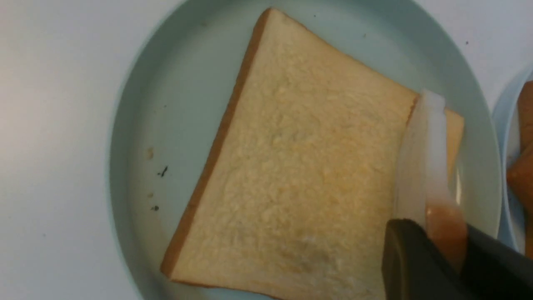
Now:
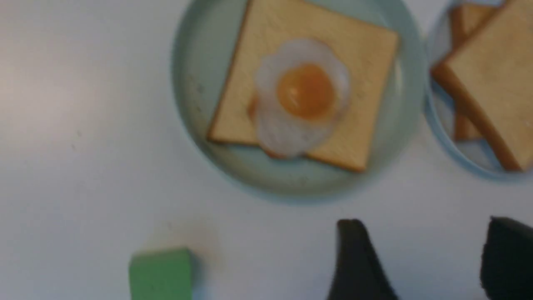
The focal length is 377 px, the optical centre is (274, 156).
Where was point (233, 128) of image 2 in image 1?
[211, 259]
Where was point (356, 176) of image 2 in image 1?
out of view
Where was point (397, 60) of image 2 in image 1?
[460, 156]
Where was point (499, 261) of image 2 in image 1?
on the gripper
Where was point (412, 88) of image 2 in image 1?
[479, 200]
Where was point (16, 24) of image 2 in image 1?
out of view
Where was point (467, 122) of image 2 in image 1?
out of view
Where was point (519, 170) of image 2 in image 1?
out of view
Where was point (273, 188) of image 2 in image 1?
out of view
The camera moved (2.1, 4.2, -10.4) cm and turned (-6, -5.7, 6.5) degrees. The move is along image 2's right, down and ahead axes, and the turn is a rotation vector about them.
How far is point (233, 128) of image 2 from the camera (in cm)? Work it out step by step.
In image 1: (211, 259)
Lens distortion: small
Corrected for the turn = (211, 259) rotated by (6, 5.7, -6.5) degrees = (259, 221)
Parallax in y = 221 − 128 = 93 px
Pixels from centre = 221 − 156 = 65 px
Depth = (focal length × move down − pixels from centre × move ahead) ÷ parallax = (377 × 4.2 − 65 × (-10.4)) ÷ 93 = (1583.4 − (-676)) ÷ 93 = 2259.4 ÷ 93 = 24.3 cm
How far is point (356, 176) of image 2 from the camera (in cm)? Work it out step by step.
In image 1: out of view, so can't triangulate
Depth by eye ≈ 27.7 cm
